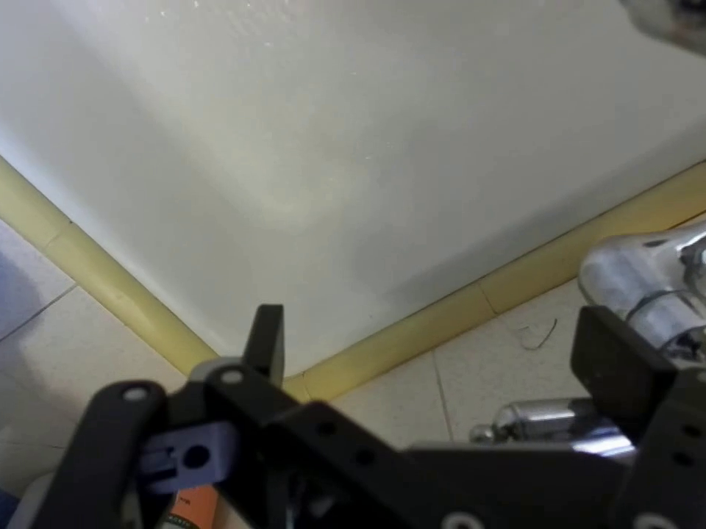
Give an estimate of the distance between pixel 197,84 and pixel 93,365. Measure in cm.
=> 21.7 cm
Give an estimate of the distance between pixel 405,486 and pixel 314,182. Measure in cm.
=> 29.9 cm
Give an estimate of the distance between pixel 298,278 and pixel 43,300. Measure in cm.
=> 17.5 cm
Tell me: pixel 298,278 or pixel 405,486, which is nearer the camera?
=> Pixel 405,486
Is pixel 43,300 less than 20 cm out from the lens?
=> Nope
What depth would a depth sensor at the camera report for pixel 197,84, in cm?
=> 32.3 cm
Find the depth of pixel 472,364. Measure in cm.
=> 35.3 cm
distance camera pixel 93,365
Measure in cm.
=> 38.6 cm
